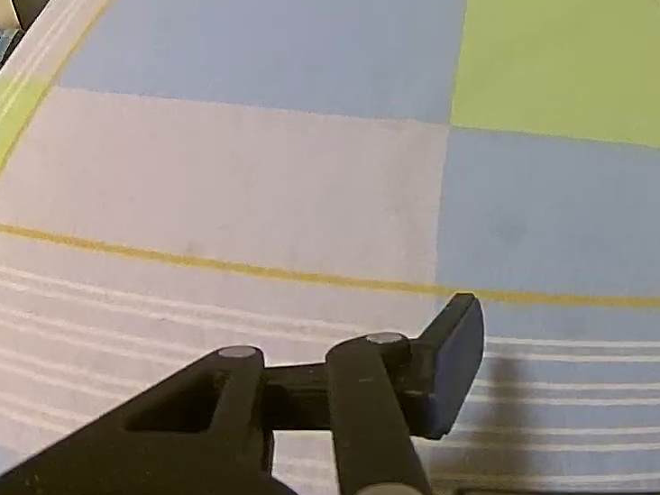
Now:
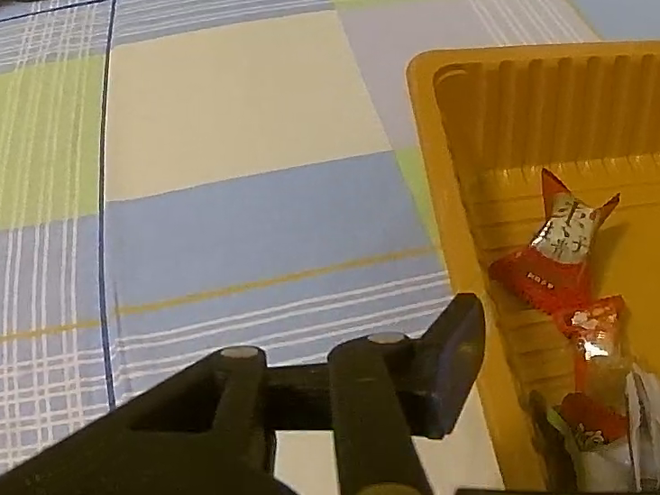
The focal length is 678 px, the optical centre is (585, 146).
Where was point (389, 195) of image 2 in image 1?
out of view
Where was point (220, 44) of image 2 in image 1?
out of view
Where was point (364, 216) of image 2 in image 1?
out of view
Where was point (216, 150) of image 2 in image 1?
out of view
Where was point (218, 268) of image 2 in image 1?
out of view
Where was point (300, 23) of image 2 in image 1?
out of view
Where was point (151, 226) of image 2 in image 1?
out of view
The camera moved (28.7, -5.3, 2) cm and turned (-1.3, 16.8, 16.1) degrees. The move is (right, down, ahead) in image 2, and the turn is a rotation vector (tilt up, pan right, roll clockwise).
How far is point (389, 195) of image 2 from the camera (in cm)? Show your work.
Match in image 1: out of view, so can't triangulate
Estimated depth: about 34.2 cm
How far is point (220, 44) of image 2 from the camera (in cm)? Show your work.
Match in image 1: out of view, so can't triangulate
Estimated depth: about 39.8 cm
